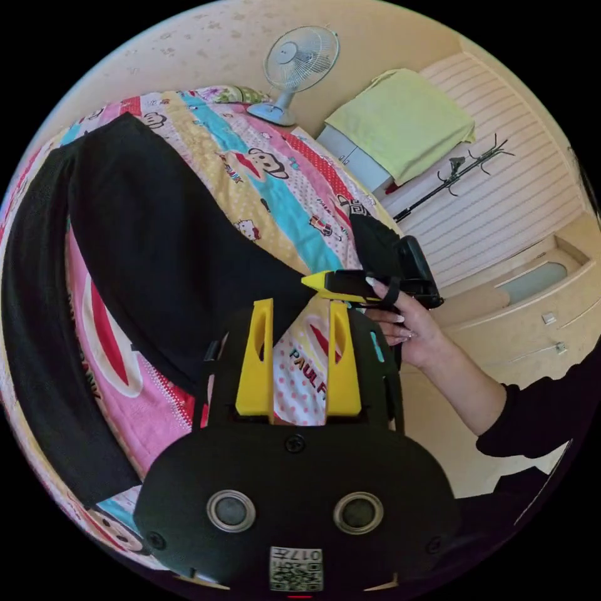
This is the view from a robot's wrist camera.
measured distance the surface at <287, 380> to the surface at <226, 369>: 8.0 in
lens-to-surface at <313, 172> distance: 20.8 in
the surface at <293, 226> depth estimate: 15.6 in
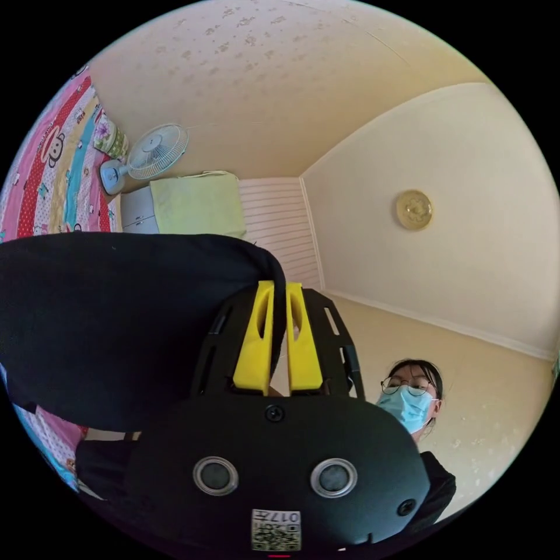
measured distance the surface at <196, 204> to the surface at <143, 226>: 28.6 in
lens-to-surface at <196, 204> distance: 70.6 in
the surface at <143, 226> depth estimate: 57.5 in
